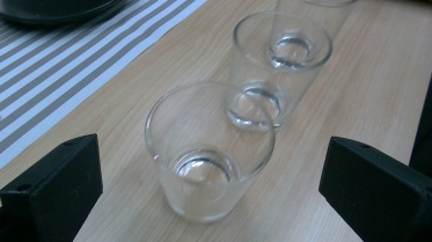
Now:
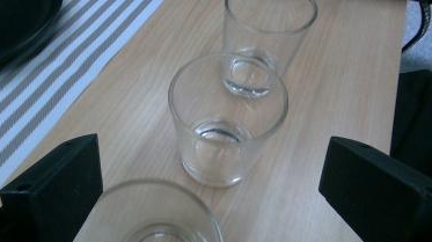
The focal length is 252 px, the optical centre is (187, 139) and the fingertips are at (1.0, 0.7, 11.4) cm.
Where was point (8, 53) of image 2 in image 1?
[87, 12]
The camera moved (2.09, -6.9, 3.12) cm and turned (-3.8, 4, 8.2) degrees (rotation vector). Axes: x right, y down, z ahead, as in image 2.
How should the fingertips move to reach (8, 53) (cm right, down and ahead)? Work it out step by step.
Same point in image 1: (87, 12)
Lens distortion: small
With the camera's turn undone = (87, 12) rotated by (3.8, -4, -8.2) degrees = (42, 4)
Disparity in y = 4 − 53 = -49 px
Pixels from centre = 4 − 139 = -135 px
Depth = (focal length × move down − pixels from centre × move ahead) / disparity = (252 × (-6.9) − (-135) × 3.12) / (-49) = (-1738.8 − (-421.2)) / (-49) = -1317.6 / (-49) = 26.9 cm
Right of the camera ≈ -19.3 cm
Down from the camera ≈ -9.2 cm
Offset = (right, down, depth) − fingertips = (-19.3, -9.2, 26.9) − (1.0, 0.7, 11.4) = (-20.3, -9.9, 15.5) cm
Between the fingers? no
